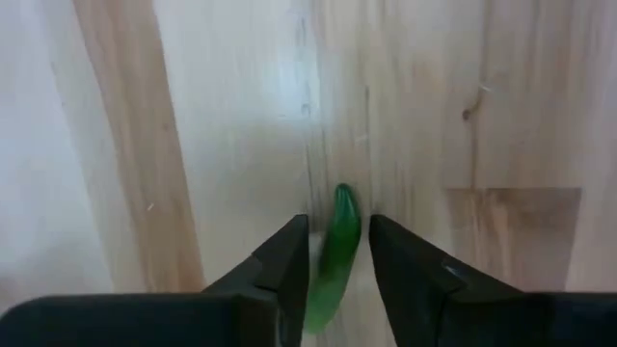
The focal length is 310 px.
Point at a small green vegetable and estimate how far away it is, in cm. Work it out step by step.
Position in the image: (326, 290)
Edge pixels: (320, 256), (351, 265)
Size in pixels = sqrt((351 - 320)^2 + (265 - 256)^2) = 32 px
True size: about 1.1 cm
Distance = focal length * true size / size in pixels = 310 * 1.1 / 32 = 10.7 cm
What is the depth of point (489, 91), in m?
0.090
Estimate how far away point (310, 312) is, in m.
0.116
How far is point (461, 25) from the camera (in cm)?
8.6
